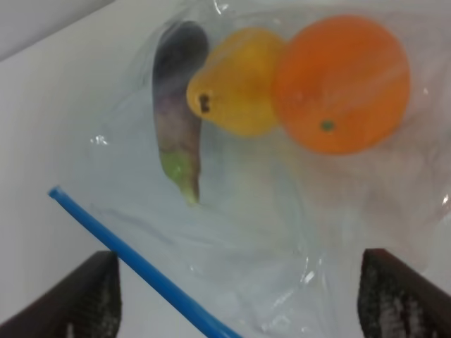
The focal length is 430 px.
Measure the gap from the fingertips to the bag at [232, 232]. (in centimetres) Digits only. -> 21.0
